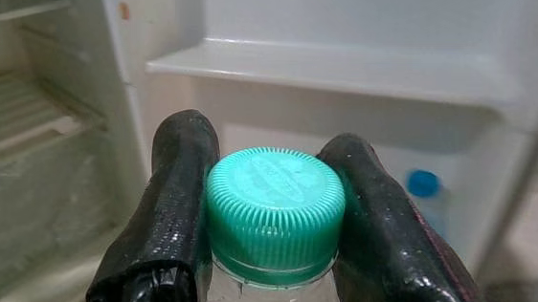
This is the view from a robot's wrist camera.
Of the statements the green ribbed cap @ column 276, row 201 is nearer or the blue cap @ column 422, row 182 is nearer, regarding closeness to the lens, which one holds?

the green ribbed cap is nearer

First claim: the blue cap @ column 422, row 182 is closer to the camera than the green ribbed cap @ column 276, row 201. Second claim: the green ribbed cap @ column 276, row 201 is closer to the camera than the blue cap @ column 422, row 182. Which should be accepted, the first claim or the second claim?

the second claim

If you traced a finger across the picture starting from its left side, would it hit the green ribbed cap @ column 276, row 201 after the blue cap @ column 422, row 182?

no

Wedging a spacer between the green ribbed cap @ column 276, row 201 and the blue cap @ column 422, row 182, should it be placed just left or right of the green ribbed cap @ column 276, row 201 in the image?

right

